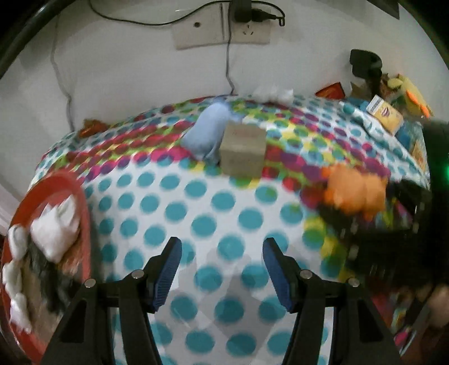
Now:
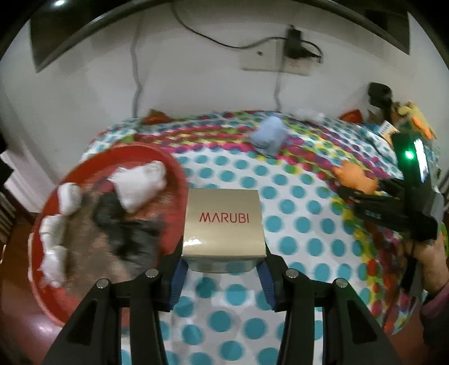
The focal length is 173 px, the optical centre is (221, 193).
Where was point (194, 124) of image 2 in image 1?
[127, 129]
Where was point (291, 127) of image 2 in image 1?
[249, 112]
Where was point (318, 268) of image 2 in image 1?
[276, 338]
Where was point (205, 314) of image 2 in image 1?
out of view
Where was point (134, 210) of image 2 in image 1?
[58, 259]
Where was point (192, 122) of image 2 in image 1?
[125, 127]
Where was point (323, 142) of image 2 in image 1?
[294, 128]
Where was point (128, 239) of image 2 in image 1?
[55, 295]
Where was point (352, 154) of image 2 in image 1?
[336, 142]
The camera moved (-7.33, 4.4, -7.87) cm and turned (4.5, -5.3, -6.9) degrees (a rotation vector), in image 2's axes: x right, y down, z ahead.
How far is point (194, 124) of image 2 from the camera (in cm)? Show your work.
In image 1: (127, 129)
Lens distortion: too large to triangulate
Depth by eye: about 37.7 cm
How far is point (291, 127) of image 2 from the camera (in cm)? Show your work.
In image 1: (249, 112)
Lens distortion: too large to triangulate
Depth by eye: about 35.1 cm
